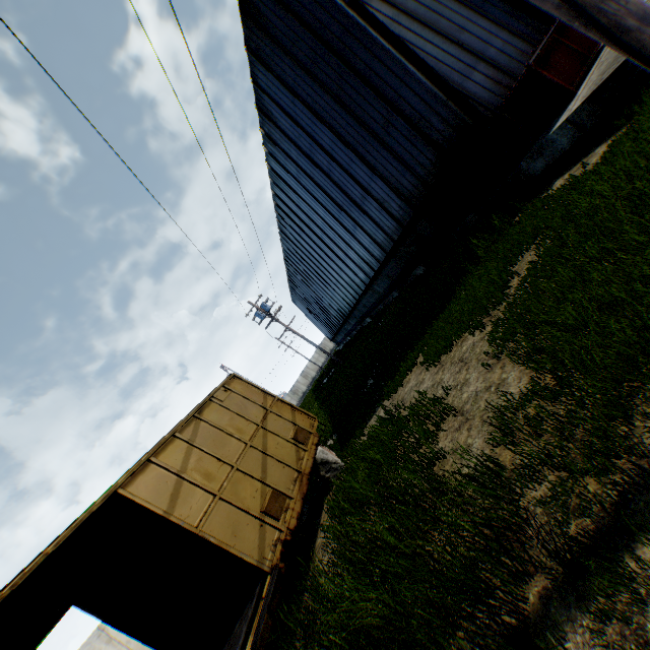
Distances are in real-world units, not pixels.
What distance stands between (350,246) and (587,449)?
18.2 meters

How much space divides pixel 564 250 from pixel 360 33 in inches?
329

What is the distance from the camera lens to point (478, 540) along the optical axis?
101 inches

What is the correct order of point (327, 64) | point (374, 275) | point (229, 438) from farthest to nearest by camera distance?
point (374, 275), point (327, 64), point (229, 438)

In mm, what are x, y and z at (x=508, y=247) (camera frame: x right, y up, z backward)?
(3876, 1643, -6871)

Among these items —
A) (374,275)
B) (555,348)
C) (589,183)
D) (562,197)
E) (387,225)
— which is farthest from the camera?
(374,275)

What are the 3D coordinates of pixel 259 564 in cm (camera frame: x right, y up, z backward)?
(-114, -418, -568)

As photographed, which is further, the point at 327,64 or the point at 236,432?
the point at 327,64

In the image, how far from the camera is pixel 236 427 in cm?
852

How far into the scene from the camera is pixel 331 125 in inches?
498

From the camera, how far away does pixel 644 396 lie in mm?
2381

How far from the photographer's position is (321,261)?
87.0ft

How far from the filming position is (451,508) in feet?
11.3

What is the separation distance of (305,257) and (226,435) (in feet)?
75.6

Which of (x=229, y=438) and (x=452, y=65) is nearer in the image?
(x=229, y=438)

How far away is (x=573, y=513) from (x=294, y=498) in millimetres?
6079

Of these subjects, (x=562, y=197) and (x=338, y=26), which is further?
(x=338, y=26)

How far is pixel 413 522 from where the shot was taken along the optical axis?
3723 mm

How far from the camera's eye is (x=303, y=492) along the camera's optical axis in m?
7.62

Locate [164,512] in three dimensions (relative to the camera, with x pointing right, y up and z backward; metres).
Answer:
(-2.82, -3.29, -5.70)

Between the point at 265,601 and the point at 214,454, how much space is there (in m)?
3.05

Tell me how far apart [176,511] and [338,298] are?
25868mm

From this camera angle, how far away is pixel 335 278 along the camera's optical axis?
88.1 feet
